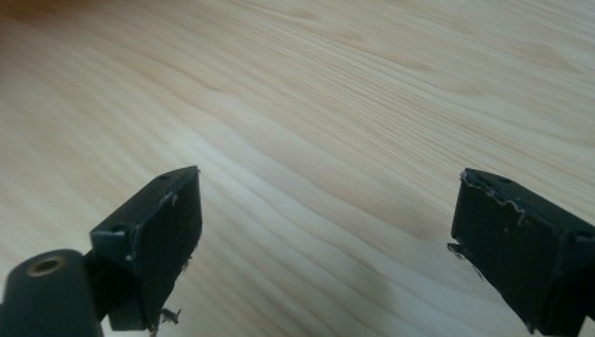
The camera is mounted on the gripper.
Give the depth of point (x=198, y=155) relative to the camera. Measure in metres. about 0.153 m
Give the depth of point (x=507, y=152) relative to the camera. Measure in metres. about 0.171 m
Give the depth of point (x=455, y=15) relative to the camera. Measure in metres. about 0.242 m
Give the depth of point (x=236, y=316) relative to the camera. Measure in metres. about 0.117 m
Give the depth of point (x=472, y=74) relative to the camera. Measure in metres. about 0.204 m
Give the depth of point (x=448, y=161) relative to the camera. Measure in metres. about 0.164 m
